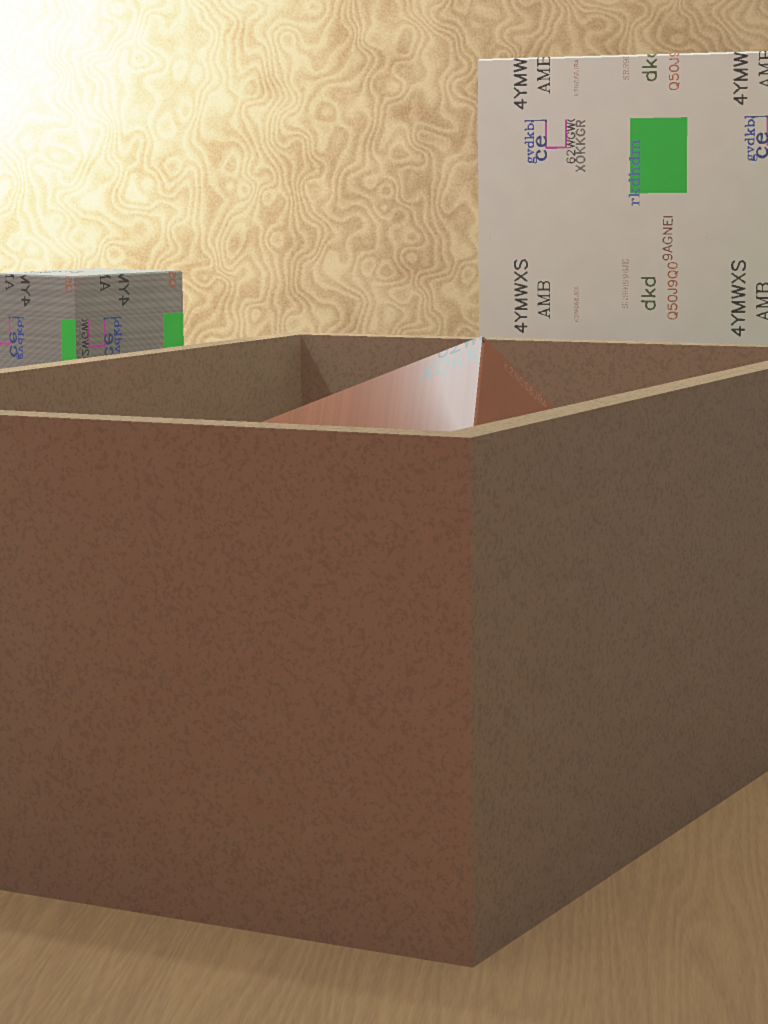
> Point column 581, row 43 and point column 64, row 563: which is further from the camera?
Point column 581, row 43
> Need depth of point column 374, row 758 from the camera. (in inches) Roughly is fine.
30 in
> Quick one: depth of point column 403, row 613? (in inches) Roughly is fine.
30 in
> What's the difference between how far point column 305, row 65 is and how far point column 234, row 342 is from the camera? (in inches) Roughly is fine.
19 in
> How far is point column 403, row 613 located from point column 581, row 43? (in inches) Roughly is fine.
37 in
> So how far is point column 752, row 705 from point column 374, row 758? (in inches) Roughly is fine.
10 in
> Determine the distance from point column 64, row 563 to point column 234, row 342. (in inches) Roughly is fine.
14 in
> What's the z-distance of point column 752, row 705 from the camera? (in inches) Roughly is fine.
39 in
